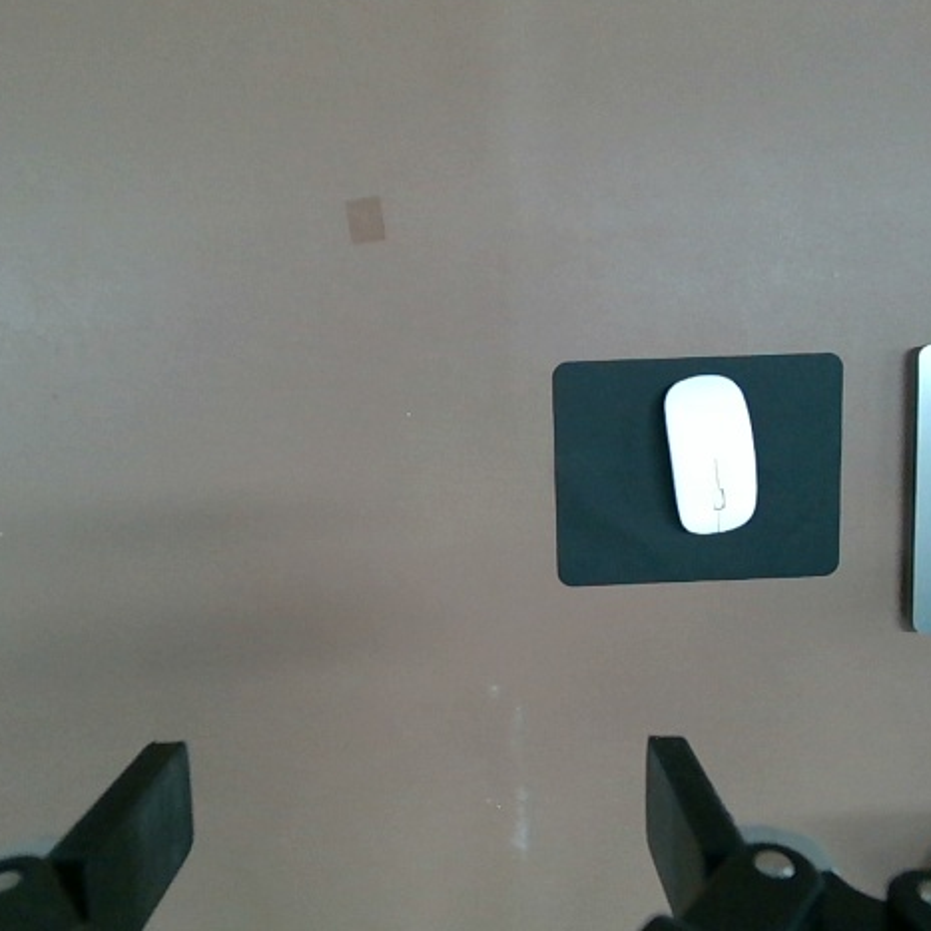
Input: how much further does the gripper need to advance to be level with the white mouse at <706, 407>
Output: 37.8 centimetres
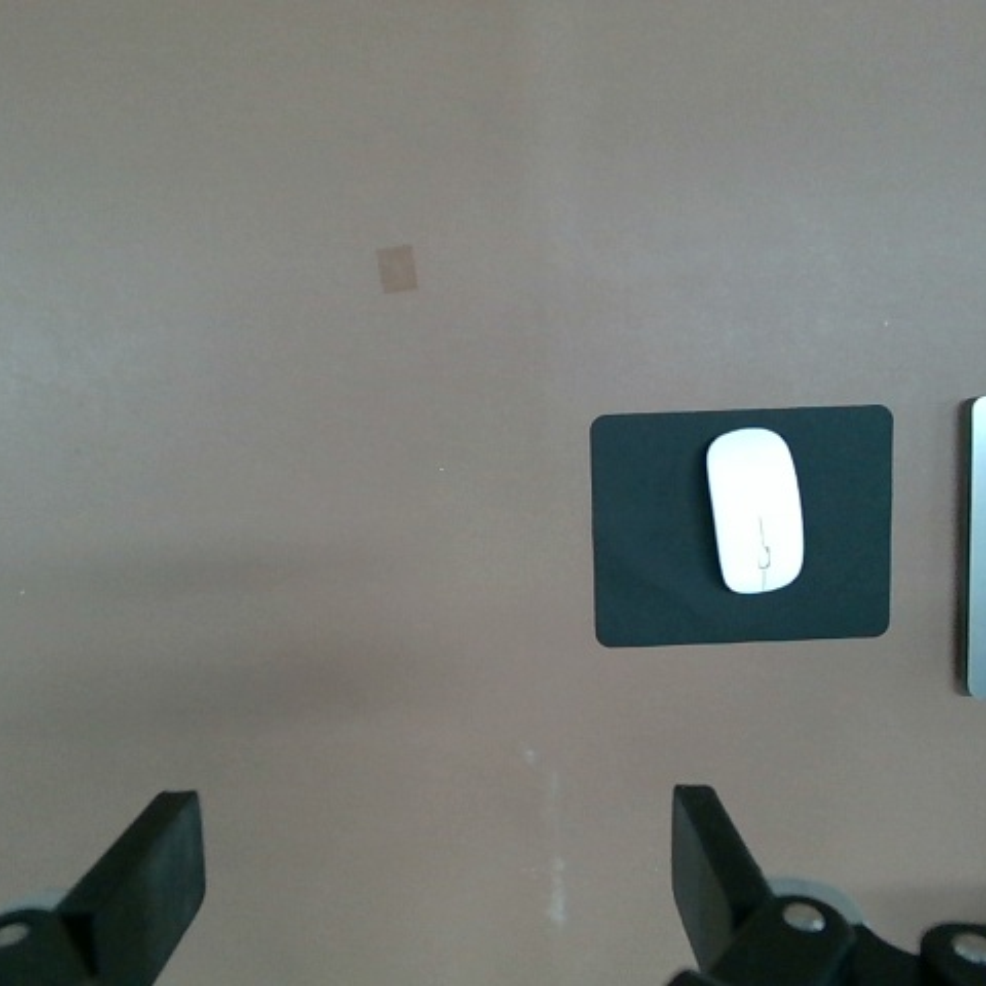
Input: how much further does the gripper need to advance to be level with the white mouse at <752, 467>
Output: 37.2 centimetres
